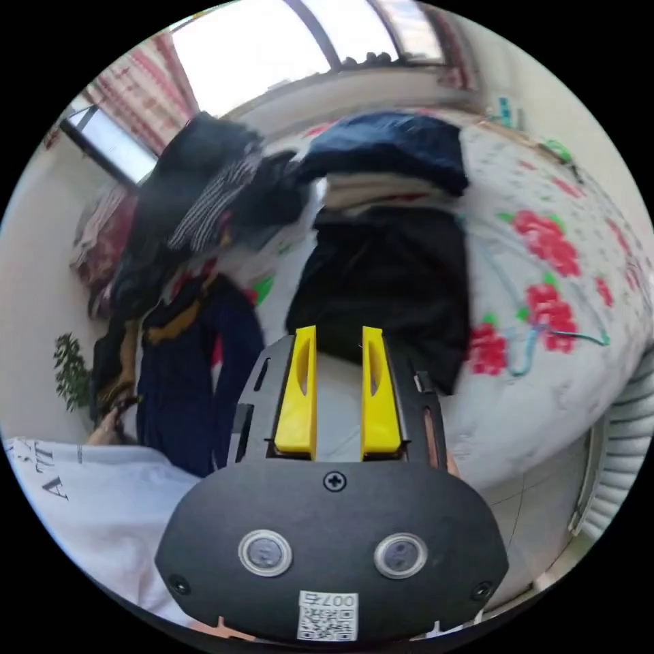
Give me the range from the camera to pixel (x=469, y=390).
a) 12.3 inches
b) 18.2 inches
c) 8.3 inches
c)

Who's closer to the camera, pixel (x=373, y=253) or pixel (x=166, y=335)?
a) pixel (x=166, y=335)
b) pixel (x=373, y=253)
b)

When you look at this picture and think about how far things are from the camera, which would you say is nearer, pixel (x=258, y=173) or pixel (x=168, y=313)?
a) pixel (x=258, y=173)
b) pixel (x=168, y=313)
a)

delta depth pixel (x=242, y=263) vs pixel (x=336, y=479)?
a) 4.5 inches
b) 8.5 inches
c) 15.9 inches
c)

